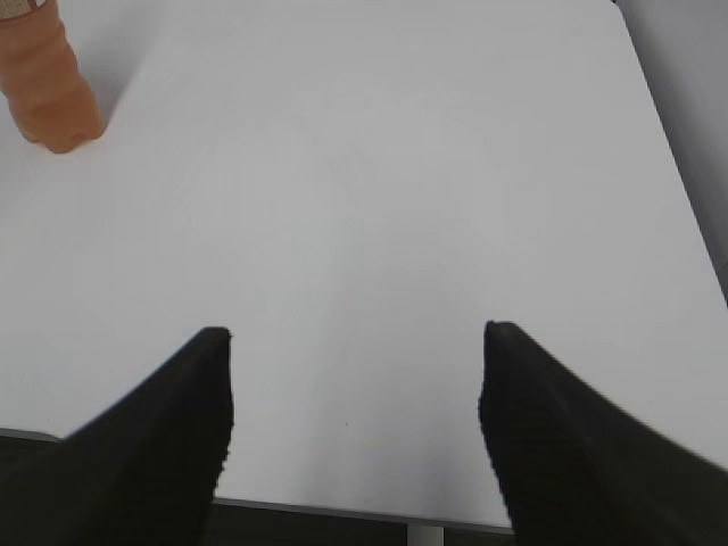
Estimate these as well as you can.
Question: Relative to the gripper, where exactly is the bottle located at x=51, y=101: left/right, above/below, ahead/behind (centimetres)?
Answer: left: 22.0 cm, up: 0.3 cm and forward: 32.6 cm

